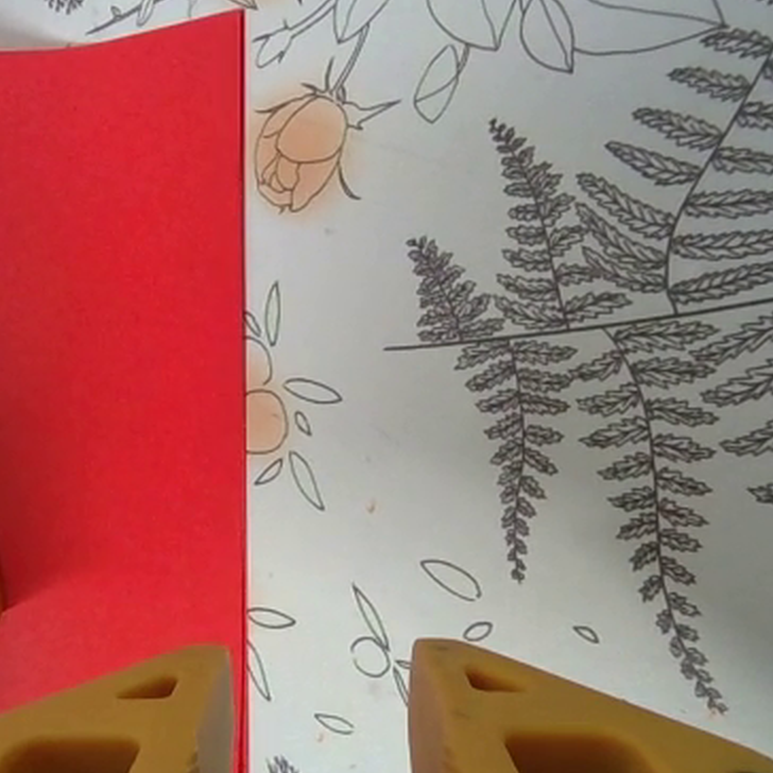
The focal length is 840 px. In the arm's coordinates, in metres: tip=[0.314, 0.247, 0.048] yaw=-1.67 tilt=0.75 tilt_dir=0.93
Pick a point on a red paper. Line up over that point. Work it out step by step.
Red paper: at (62, 185)
Going straight down, the gripper lands at: (468, 599)
Error right in the picture: about -0.080 m
Error up in the picture: about 0.064 m
Picture right, in the arm's axes = (cos(yaw), sin(yaw)) = (cos(-1.67), sin(-1.67)) = (-0.099, -0.995)
Picture up, in the arm's axes = (-sin(yaw), cos(yaw)) = (0.995, -0.099)
Move = error right * picture right + error up * picture up = -0.080 * (-0.099, -0.995) + 0.064 * (0.995, -0.099) = (0.072, 0.073) m
Target = tip + move = (0.314, 0.247) + (0.072, 0.073) = (0.386, 0.320) m
Distance to move = sqrt(0.072^2 + 0.073^2) = 0.103 m
Lined up before the move (within 0.02 m)? 0.103 >= 0.02, so no
